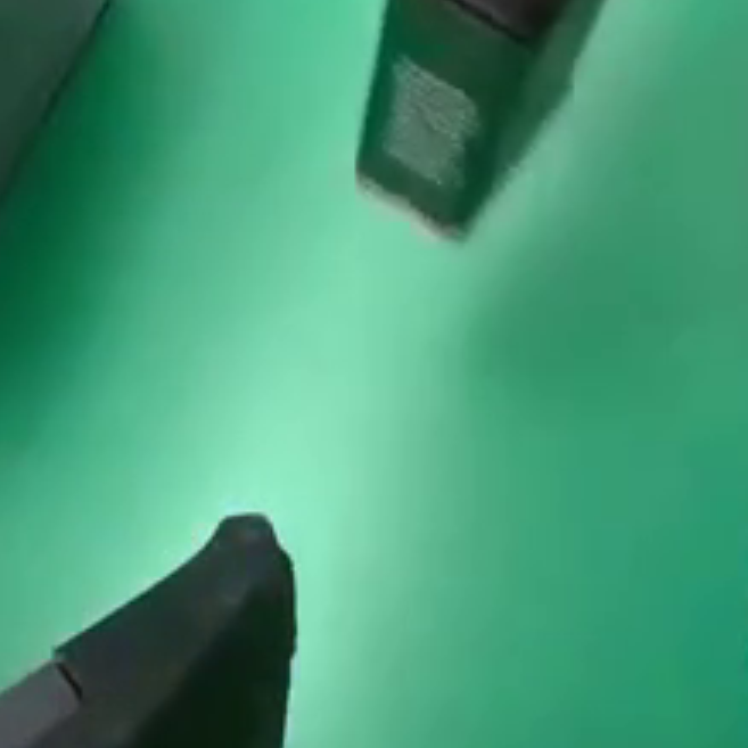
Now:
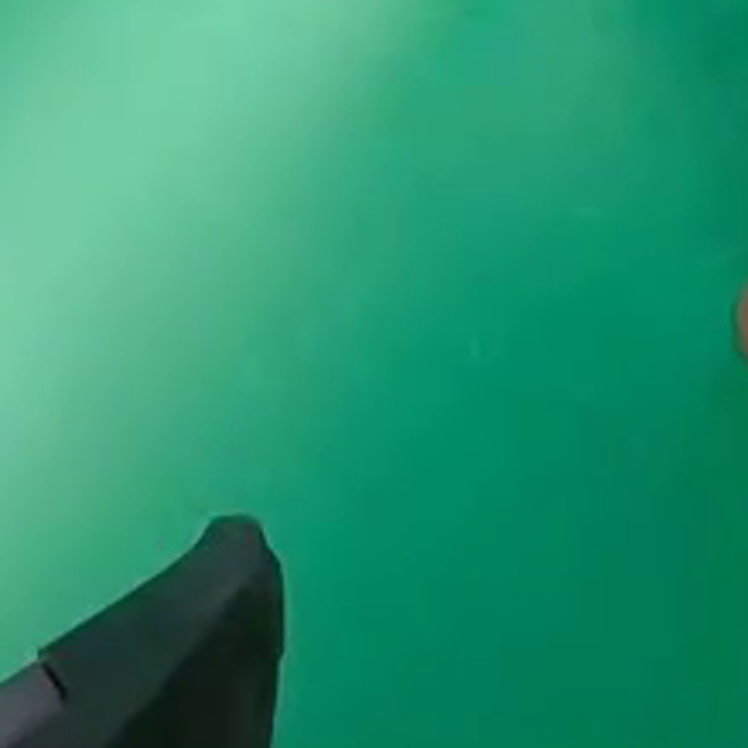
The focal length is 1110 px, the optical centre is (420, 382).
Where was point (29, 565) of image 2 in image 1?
[500, 710]
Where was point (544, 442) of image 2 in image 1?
out of view
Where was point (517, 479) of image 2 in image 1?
out of view
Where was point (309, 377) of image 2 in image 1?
[708, 472]
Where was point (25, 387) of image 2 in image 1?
[455, 549]
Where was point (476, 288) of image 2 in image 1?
out of view
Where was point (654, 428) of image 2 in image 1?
out of view
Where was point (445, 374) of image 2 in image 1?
out of view
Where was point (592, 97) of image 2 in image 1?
out of view
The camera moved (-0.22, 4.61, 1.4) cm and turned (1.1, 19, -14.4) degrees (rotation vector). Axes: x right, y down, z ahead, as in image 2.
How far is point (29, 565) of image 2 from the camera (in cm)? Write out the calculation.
Match in image 1: (500, 710)
Lens distortion: small
Without the rotation = (500, 710) rotated by (-1.1, -19, 14.4) degrees = (35, 711)
Shift in y = 711 - 565 = 146 px
Pixels from centre = 711 - 382 = 329 px
Depth = (focal length · move down - pixels from centre · move ahead) / shift = (1110 · 4.61 - 329 · 1.4) / 146 = (5117.1 - 460.6) / 146 = 4656.5 / 146 = 31.9 cm
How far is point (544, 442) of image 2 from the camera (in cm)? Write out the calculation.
Match in image 1: out of view, so can't triangulate
Depth by eye ≈ 38.8 cm
